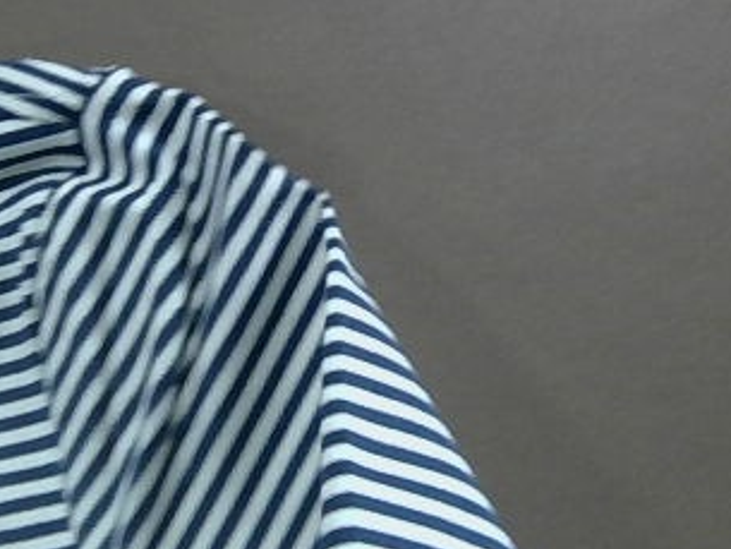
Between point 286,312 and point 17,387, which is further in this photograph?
point 17,387

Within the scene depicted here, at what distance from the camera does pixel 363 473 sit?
173mm

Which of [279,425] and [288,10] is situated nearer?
[279,425]

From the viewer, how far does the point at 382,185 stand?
0.787 feet

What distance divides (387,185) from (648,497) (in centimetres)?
8.2

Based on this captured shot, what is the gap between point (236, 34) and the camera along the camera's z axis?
0.250 metres

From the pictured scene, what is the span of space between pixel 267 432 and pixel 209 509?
0.020m

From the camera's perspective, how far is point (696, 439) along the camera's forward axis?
0.223 m

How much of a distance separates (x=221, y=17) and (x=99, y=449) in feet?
0.330

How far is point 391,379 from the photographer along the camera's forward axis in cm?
18.7

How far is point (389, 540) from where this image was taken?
0.167m

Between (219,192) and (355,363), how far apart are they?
0.207 ft

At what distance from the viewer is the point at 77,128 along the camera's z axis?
0.242 meters

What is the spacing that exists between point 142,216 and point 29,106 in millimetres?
39

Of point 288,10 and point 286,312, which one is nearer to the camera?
point 286,312

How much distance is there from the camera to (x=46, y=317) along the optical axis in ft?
0.786

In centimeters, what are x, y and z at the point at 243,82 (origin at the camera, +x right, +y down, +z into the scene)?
(-2.8, -4.4, 24.9)

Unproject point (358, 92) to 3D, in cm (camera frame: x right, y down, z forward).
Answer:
(-0.2, -4.0, 24.3)

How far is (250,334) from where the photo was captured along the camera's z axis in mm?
227

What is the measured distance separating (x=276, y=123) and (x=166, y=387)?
0.063m

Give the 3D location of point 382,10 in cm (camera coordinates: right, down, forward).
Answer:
(0.4, -5.9, 24.4)
